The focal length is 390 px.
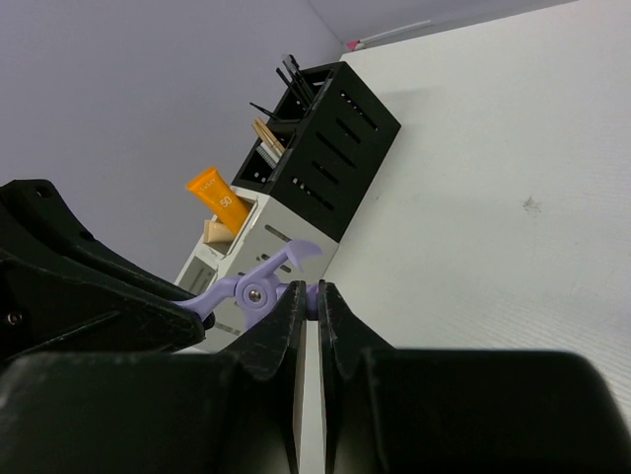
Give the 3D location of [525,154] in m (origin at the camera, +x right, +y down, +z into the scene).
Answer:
(0.213, -0.081, 0.386)

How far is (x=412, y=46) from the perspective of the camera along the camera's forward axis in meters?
0.616

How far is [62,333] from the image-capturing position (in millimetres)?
162

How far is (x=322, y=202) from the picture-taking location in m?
0.488

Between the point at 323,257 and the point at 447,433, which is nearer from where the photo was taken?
the point at 447,433

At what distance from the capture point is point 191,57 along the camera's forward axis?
64.3 cm

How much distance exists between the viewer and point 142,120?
0.624 meters

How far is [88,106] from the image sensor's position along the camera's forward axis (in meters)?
0.578

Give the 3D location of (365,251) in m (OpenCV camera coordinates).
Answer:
(0.065, 0.019, 0.477)

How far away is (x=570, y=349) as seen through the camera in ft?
0.934

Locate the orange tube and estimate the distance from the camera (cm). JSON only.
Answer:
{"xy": [222, 198], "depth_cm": 48.4}

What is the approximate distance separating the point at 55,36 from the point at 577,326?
2.302 feet

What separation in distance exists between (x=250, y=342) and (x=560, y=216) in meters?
0.340

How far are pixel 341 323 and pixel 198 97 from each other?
2.151ft

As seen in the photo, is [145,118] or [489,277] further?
[145,118]

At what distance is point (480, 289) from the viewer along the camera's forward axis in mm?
353

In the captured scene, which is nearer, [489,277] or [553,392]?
[553,392]

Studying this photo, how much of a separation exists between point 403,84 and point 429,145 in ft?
0.504

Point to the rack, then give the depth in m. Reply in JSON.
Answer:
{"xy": [325, 148], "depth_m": 0.472}
